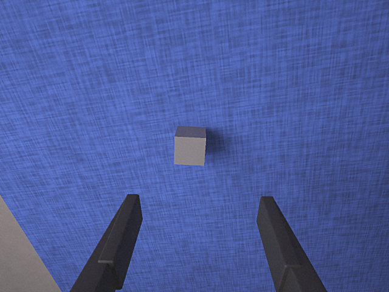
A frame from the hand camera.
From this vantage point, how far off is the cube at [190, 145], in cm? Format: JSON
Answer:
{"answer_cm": 17.5}
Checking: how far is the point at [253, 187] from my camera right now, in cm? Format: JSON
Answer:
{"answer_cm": 21.9}
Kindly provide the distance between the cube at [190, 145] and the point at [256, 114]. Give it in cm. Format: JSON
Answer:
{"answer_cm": 6.3}
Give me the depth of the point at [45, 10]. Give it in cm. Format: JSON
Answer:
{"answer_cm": 16.0}
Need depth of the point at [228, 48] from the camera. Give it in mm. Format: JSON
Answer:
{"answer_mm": 167}
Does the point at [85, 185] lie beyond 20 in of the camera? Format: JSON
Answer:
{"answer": false}
